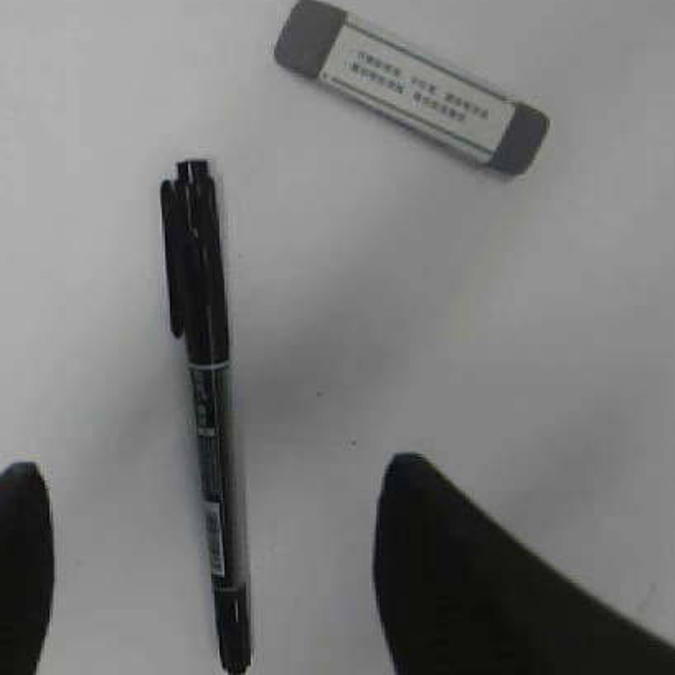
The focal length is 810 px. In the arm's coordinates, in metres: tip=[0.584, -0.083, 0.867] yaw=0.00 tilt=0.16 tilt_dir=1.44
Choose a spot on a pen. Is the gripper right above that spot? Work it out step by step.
Pen: pixel (188, 198)
Spot straight below the gripper: (206, 365)
Gap right in the image ≈ -0.004 m
Gap up in the image ≈ 0.041 m
Image right, in the arm's axes = (cos(yaw), sin(yaw)) = (cos(0.00), sin(0.00)) = (1.000, 0.000)
Image up, in the arm's axes = (-sin(yaw), cos(yaw)) = (0.000, 1.000)
Move = gap right · image right + gap up · image up = -0.004 · (1.000, 0.000) + 0.041 · (0.000, 1.000) = (-0.004, 0.041) m
Goal = tip + move = (0.584, -0.083) + (-0.004, 0.041) = (0.580, -0.042) m
Length of the move = √((-0.004)² + 0.041²) = 0.041 m
Lined up (within 0.02 m)? 0.041 ≥ 0.02, so no
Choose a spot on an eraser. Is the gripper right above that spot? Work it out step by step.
Eraser: pixel (332, 47)
Spot straight below the gripper: (206, 365)
Gap right in the image ≈ 0.029 m
Gap up in the image ≈ 0.074 m
Image right, in the arm's axes = (cos(yaw), sin(yaw)) = (cos(0.00), sin(0.00)) = (1.000, 0.000)
Image up, in the arm's axes = (-sin(yaw), cos(yaw)) = (0.000, 1.000)
Move = gap right · image right + gap up · image up = 0.029 · (1.000, 0.000) + 0.074 · (0.000, 1.000) = (0.029, 0.074) m
Goal = tip + move = (0.584, -0.083) + (0.029, 0.074) = (0.613, -0.009) m
Length of the move = √(0.029² + 0.074²) = 0.079 m
Lined up (within 0.02 m)? 0.079 ≥ 0.02, so no
